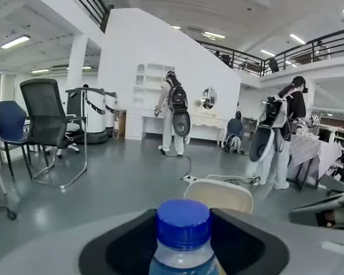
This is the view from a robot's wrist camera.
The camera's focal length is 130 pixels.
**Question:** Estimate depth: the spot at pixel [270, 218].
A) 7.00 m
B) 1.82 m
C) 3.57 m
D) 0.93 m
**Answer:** D

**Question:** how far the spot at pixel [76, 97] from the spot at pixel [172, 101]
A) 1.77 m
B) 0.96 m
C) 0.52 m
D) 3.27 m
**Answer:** A

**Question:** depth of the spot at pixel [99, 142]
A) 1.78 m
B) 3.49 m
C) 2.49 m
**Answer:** C

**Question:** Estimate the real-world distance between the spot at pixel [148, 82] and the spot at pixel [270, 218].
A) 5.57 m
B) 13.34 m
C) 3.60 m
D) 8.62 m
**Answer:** C

